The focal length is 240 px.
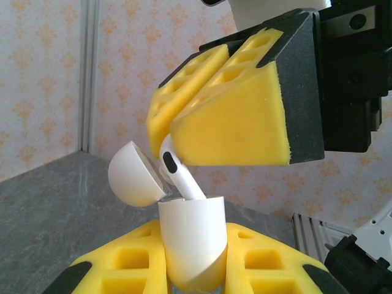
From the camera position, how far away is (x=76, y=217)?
1.691ft

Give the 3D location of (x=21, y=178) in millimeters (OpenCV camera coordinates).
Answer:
(-434, 78, 603)

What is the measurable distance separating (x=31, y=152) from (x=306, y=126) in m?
0.761

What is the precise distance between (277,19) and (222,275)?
0.343ft

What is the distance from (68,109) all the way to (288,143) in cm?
80.2

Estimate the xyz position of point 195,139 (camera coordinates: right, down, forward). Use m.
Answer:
(0.001, -0.003, 0.076)

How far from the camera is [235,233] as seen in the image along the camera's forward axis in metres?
0.078

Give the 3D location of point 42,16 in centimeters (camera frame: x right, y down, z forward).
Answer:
(-37.1, -32.4, 58.8)

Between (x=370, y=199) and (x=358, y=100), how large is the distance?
67.8 centimetres

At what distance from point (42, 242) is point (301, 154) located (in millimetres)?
501

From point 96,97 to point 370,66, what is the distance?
0.808 m

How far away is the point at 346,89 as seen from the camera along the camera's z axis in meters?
0.108

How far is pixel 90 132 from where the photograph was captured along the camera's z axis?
829 mm

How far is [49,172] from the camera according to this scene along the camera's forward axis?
651 millimetres

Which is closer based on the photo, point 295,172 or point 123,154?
point 123,154

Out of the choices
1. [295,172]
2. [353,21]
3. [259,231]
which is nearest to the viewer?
[353,21]

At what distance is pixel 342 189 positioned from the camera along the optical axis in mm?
648

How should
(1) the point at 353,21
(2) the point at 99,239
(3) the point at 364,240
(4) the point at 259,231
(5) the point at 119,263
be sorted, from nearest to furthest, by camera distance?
(5) the point at 119,263 < (1) the point at 353,21 < (3) the point at 364,240 < (2) the point at 99,239 < (4) the point at 259,231

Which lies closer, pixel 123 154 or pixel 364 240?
pixel 123 154

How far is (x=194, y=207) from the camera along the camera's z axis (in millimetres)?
67

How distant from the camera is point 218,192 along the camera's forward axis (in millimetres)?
757

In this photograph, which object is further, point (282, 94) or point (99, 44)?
point (99, 44)

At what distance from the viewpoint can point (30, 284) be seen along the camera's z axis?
1.194ft
